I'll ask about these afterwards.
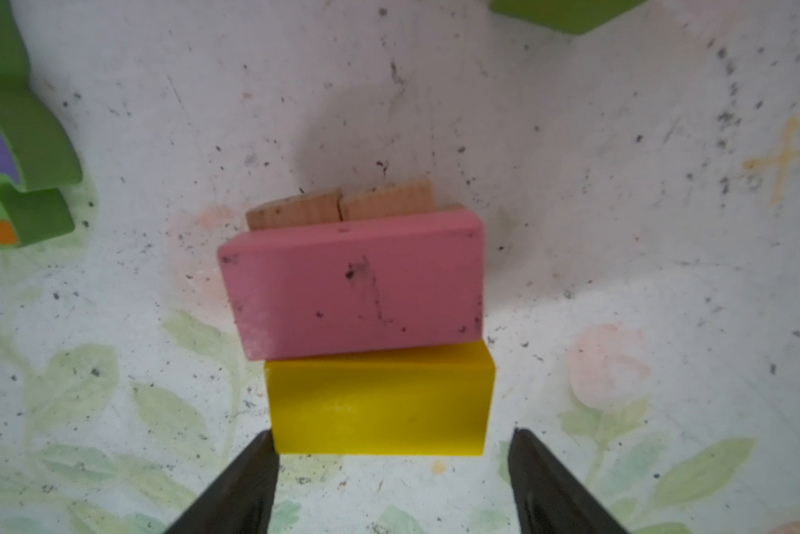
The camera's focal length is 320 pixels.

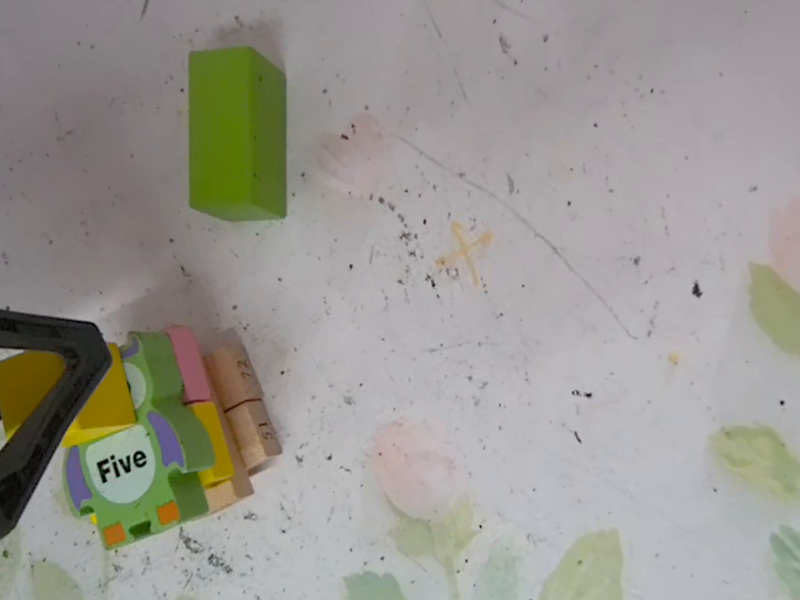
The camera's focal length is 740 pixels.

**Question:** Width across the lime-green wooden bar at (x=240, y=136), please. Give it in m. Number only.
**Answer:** 0.039

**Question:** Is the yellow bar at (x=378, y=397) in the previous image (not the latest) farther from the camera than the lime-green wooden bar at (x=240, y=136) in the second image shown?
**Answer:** no

